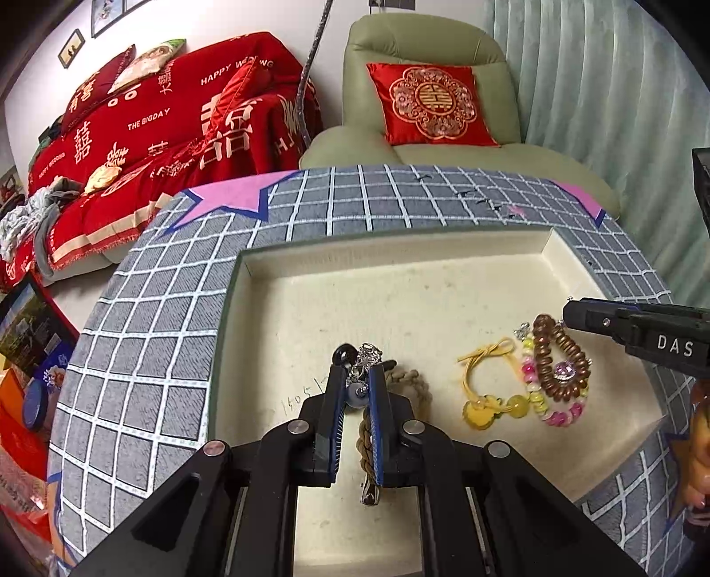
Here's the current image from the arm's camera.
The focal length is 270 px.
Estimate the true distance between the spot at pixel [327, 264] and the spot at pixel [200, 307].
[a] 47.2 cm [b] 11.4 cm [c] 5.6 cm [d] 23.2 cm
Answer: b
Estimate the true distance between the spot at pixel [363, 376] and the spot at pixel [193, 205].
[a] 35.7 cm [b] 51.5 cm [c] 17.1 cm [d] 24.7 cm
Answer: a
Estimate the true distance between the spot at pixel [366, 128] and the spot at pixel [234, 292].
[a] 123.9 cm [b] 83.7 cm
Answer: b
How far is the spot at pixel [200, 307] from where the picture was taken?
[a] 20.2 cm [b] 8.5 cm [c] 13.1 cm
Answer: a
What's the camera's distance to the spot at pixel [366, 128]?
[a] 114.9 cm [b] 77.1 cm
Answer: b
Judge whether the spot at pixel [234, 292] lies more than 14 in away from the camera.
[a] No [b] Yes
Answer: a
